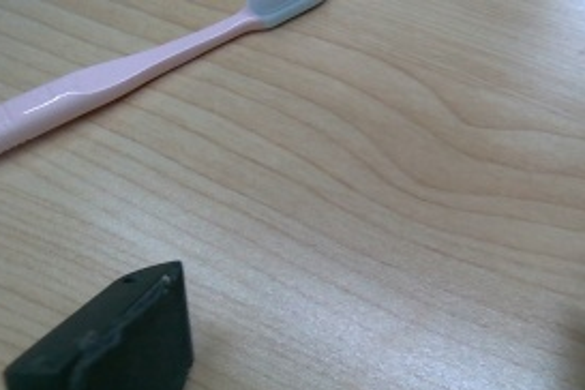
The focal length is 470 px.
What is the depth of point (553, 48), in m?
0.144
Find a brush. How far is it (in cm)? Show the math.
Location: (76, 91)
Endpoints: (98, 65), (115, 100)
Size in pixels = √((115 − 98)² + (100 − 65)²) = 39 px
Real size ≈ 1.1 cm
Distance = focal length × real size / size in pixels = 470 × 1.1 / 39 = 13.3 cm
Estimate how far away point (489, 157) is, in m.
0.124
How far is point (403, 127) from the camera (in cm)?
12.9
